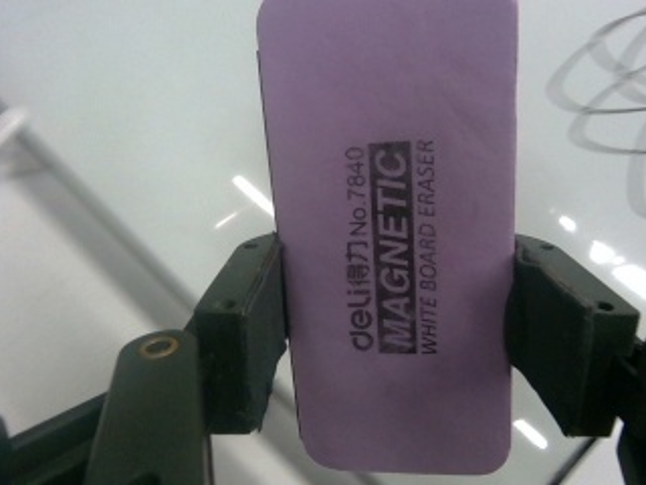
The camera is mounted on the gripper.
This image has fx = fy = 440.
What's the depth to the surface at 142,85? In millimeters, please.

It's roughly 207 mm from the lens.

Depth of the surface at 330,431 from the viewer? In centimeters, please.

I'd estimate 9.8 cm.

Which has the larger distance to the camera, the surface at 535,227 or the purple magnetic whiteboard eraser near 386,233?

Farther: the surface at 535,227

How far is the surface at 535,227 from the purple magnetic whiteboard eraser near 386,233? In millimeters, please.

Just about 108 mm.

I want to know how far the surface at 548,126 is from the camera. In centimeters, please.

The camera is 17.4 cm from the surface at 548,126.

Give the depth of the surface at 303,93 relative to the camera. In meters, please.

About 0.084 m from the camera.

